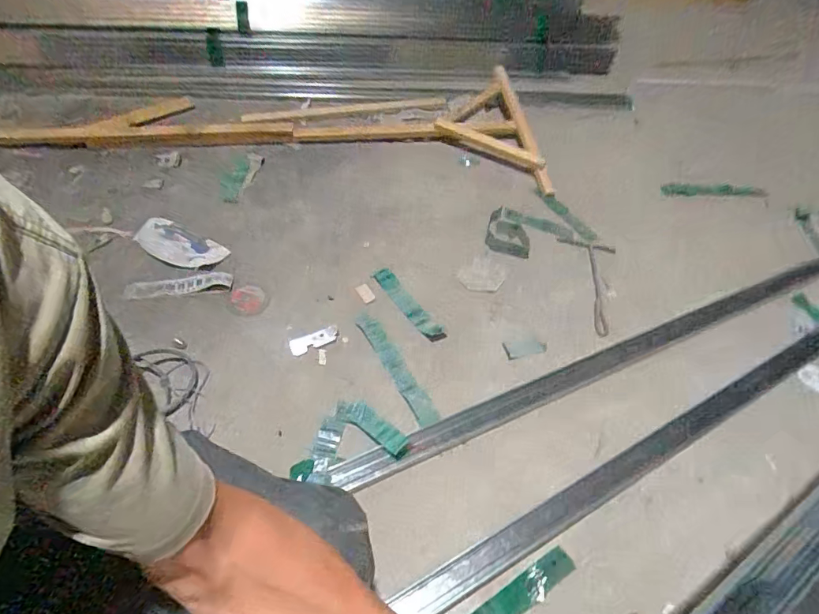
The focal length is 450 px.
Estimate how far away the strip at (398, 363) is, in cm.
88.8
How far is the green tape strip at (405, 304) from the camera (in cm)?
97.6
